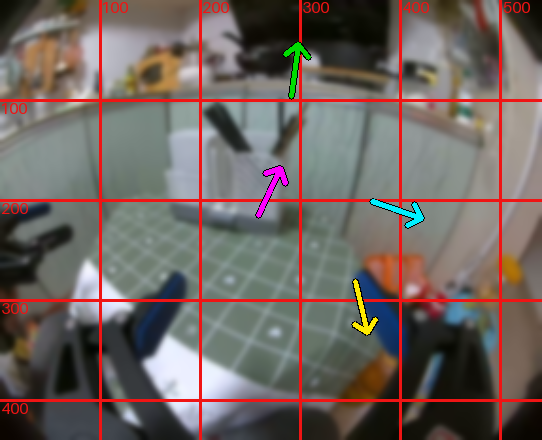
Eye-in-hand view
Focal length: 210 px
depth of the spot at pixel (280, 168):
329mm
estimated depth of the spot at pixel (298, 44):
926mm
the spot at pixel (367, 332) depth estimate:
264mm
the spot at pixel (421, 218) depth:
611mm
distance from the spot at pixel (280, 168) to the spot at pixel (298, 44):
1145mm
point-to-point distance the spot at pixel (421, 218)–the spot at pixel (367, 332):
558mm
